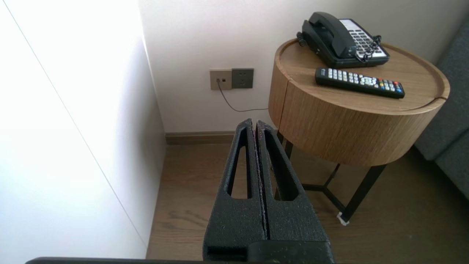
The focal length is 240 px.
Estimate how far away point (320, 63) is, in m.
0.588
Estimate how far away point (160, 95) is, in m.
0.940
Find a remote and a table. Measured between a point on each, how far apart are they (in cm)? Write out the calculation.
Remote: at (360, 82), depth ≈ 49.3 cm
Table: at (351, 125), depth ≈ 46.9 cm
Offset across the image ≈ 9.4 cm
Depth offset = 49.3 − 46.9 = 2.4 cm
Total distance = √(offset across the image² + depth offset²) = √(9.4² + 2.4²) = 9.7 cm
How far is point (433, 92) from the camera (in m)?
0.500
